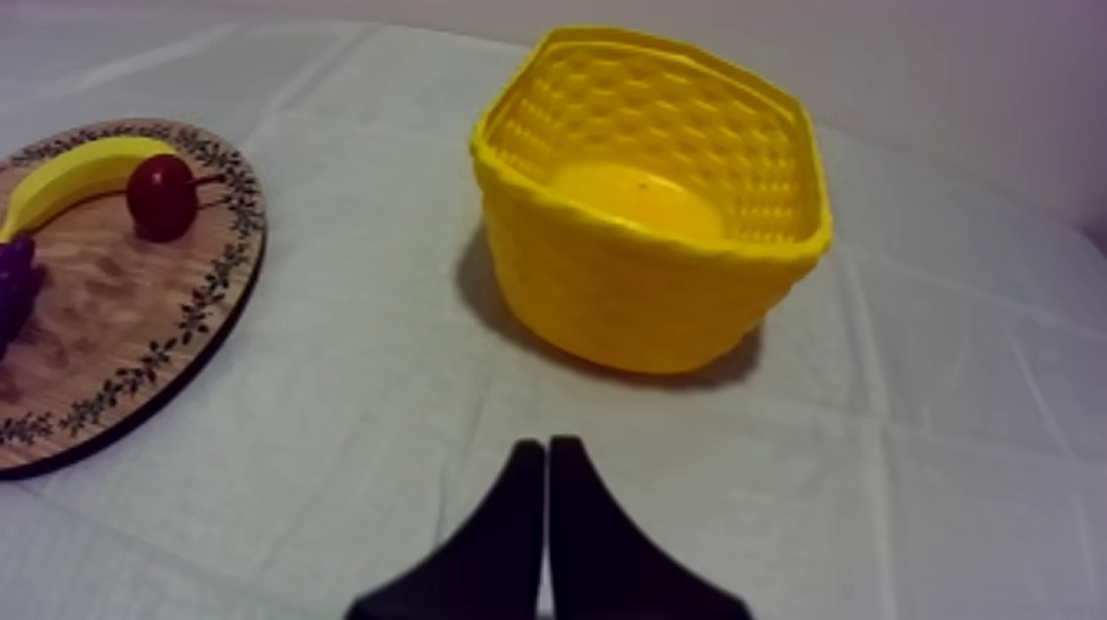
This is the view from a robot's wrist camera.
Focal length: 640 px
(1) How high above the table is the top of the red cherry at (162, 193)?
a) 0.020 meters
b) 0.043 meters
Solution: b
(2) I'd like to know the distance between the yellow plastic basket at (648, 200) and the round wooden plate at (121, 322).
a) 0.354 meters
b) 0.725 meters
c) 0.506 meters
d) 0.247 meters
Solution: a
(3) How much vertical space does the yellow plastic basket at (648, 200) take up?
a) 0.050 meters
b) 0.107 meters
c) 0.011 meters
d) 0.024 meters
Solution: b
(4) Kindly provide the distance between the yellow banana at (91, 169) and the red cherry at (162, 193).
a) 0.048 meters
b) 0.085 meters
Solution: b
